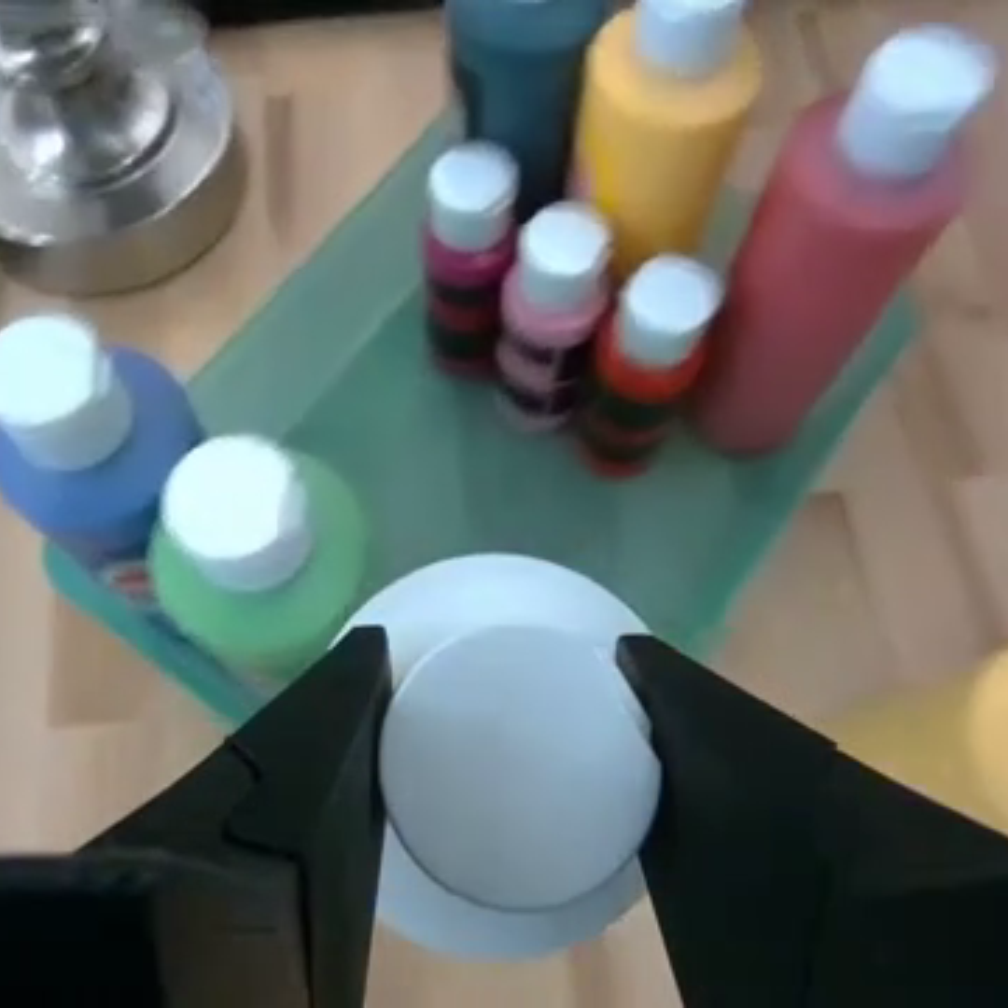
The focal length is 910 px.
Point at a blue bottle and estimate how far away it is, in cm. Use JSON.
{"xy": [85, 404], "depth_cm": 19.0}
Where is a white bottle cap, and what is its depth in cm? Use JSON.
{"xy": [233, 491], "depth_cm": 18.0}
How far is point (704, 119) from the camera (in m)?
0.25
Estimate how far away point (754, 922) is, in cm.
7.0
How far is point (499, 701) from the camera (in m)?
0.09
